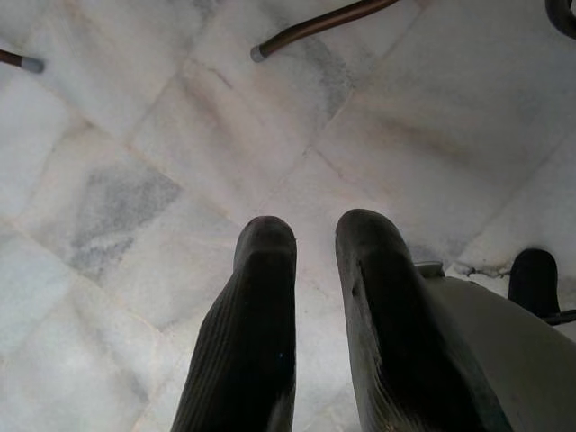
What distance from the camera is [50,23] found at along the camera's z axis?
70.8cm

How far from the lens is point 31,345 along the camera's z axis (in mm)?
726

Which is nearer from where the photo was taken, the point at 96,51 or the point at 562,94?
the point at 562,94

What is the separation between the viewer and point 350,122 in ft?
2.164

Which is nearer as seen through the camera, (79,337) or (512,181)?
(512,181)

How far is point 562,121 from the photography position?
61.4 cm

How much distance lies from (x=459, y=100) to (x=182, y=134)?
499mm

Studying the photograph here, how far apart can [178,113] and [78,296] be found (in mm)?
405

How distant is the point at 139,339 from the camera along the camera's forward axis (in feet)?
2.298

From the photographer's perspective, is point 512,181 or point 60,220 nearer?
point 512,181

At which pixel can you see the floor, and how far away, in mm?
(134, 162), 692 mm

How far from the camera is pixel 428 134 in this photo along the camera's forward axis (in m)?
0.640

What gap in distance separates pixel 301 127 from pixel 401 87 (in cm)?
19.1

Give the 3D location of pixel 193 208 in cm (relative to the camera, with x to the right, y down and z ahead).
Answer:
(-18.2, -1.2, 68.2)

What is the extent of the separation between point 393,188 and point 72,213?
2.002 ft

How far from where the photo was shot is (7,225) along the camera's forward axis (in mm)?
724

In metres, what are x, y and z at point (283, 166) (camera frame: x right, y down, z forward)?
(-0.012, -0.088, 0.663)

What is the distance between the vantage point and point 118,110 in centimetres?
69.3
